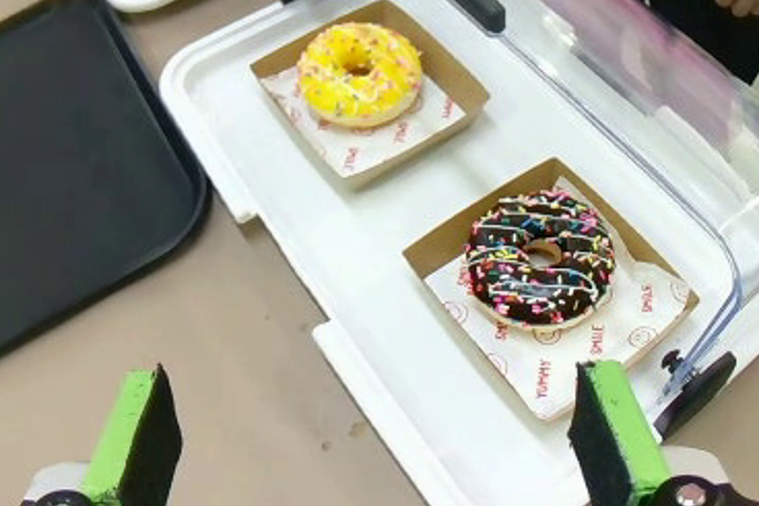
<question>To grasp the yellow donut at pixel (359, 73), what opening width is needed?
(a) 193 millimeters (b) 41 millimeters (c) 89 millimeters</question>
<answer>c</answer>
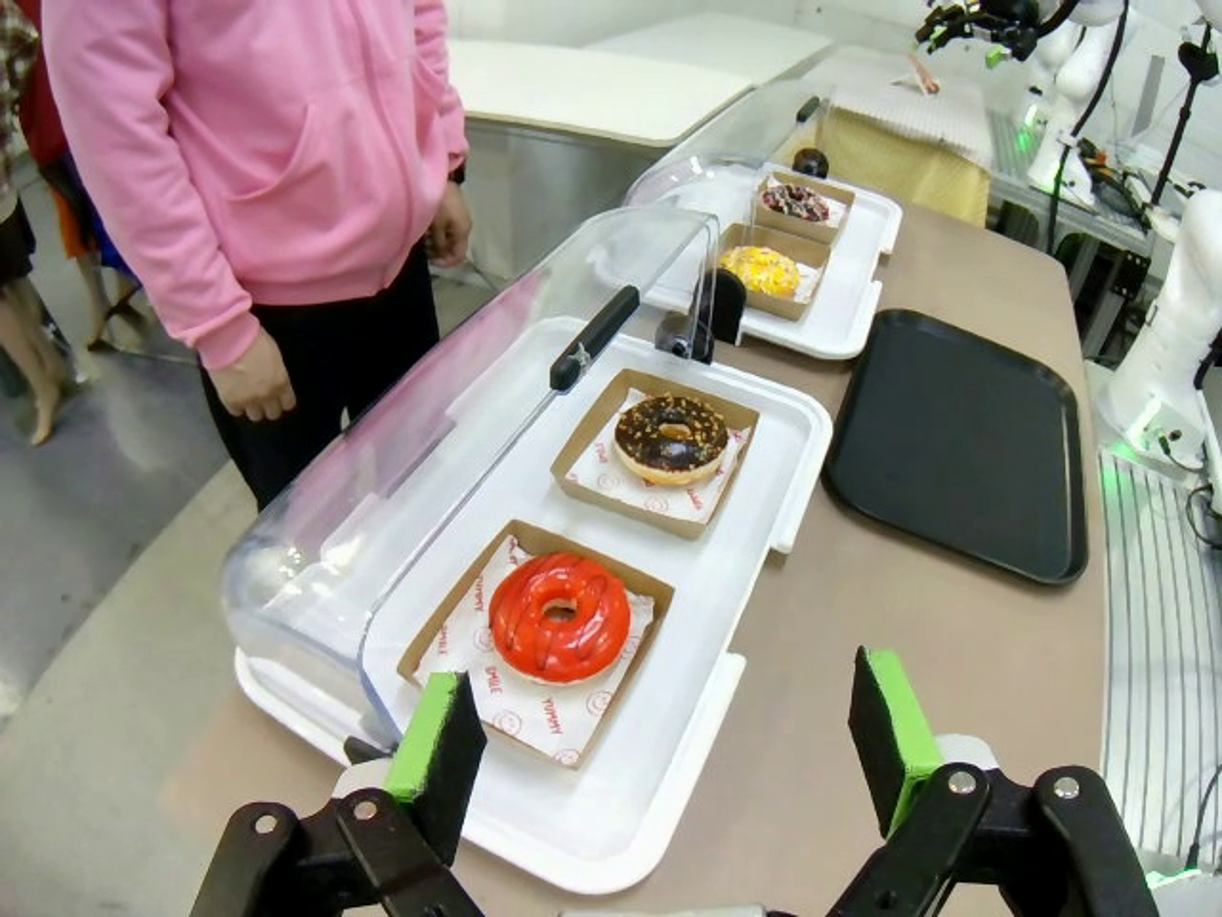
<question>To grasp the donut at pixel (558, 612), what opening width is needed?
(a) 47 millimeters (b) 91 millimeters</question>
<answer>b</answer>
